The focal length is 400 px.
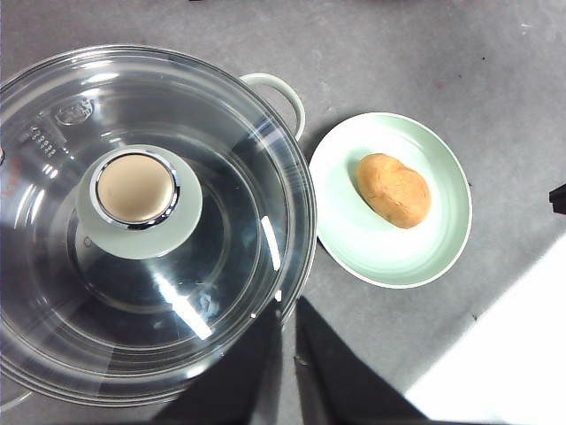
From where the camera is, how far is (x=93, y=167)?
23.1 cm

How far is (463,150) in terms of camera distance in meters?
0.53

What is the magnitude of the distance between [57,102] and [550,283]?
56.5 centimetres

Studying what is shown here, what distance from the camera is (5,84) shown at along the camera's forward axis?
10.00 inches

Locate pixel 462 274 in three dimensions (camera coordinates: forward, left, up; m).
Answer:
(0.486, -0.202, -0.075)

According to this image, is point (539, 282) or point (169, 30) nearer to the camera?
point (169, 30)

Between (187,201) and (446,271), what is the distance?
35.1 cm

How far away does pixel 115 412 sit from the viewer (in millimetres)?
360

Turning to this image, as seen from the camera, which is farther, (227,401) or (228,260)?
(228,260)

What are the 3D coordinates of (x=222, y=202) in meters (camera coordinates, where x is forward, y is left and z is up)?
(0.391, 0.070, 0.009)

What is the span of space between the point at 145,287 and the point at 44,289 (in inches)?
3.12

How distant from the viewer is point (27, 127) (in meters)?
0.27

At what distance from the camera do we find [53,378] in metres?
0.24

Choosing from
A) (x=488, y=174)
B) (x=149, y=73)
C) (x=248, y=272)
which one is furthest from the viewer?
(x=488, y=174)

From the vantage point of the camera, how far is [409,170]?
0.44 metres

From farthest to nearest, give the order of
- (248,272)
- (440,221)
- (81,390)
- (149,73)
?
(440,221) > (248,272) > (149,73) > (81,390)

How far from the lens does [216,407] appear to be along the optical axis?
0.233ft

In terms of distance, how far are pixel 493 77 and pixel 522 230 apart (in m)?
0.22

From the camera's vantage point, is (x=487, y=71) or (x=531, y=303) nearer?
(x=531, y=303)

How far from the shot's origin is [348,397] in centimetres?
7.4

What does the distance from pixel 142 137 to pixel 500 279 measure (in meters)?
0.44

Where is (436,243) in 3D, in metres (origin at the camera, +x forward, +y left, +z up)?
(0.483, -0.170, -0.038)

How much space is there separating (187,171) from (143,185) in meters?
0.04
